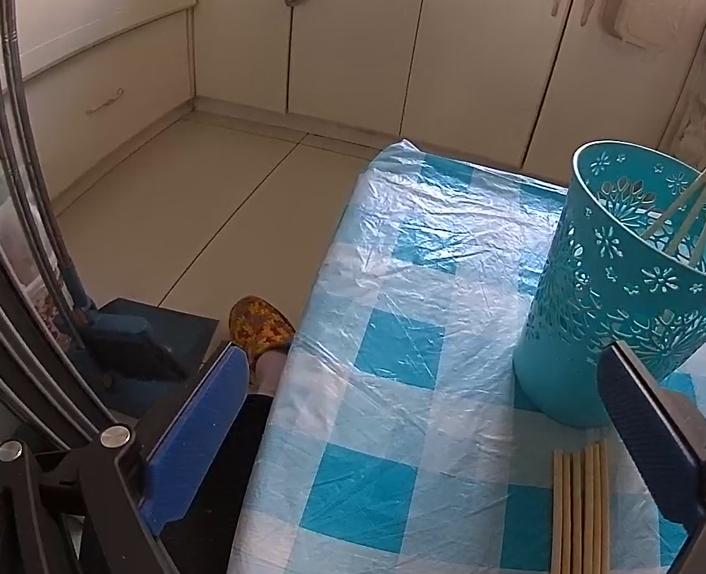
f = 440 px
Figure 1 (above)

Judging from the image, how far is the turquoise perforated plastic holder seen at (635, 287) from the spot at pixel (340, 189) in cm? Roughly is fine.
~102 centimeters.
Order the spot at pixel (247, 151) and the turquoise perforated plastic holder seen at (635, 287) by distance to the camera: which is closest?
The turquoise perforated plastic holder seen at (635, 287).
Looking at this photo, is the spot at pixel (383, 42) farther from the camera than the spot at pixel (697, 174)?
Yes.
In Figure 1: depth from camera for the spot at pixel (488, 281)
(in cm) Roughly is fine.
~35 centimeters.
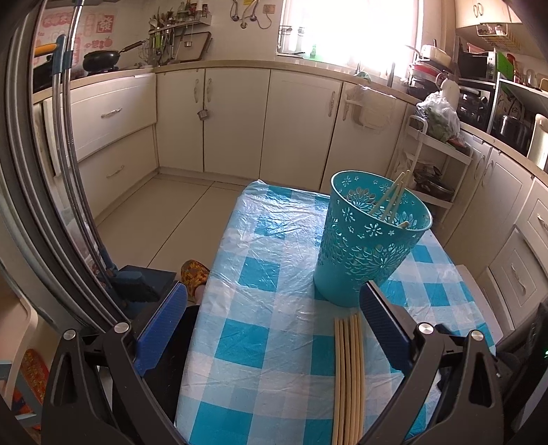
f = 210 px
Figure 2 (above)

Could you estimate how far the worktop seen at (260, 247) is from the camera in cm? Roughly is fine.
~35 centimeters.
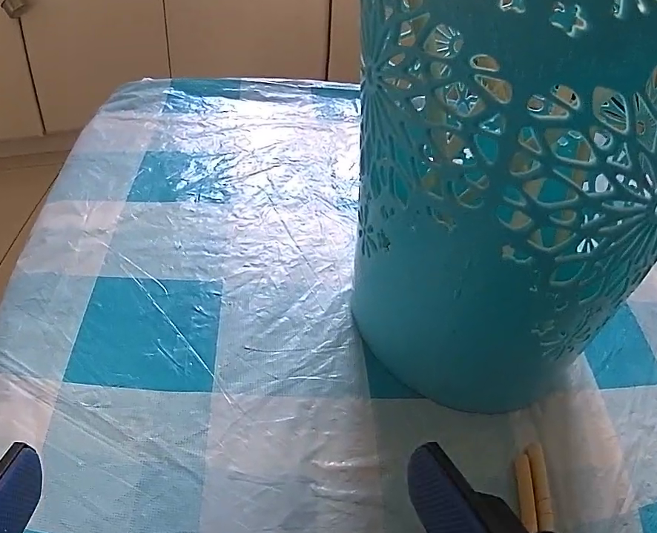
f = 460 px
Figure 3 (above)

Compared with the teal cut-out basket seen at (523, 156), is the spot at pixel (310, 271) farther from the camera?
Yes.
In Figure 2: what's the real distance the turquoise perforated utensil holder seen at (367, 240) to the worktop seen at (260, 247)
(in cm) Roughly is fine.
~19 centimeters.
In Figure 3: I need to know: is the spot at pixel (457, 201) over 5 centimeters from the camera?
Yes.
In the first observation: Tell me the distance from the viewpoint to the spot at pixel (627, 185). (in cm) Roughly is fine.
~24 centimeters.
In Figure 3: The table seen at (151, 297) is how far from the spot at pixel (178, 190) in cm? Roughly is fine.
~8 centimeters.
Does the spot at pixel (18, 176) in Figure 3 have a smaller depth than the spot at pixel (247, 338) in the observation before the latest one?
No.
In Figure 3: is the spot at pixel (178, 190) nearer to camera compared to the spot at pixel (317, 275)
No.
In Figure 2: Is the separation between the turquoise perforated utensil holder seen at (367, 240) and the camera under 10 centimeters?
No.
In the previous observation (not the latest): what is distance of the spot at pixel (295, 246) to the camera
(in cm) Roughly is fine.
~37 centimeters.
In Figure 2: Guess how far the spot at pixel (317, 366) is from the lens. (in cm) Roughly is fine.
~21 centimeters.
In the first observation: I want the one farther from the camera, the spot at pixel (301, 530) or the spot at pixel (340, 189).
The spot at pixel (340, 189).
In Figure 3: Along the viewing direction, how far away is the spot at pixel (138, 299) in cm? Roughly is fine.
~17 centimeters.
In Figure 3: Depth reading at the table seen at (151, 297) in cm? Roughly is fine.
~17 centimeters.
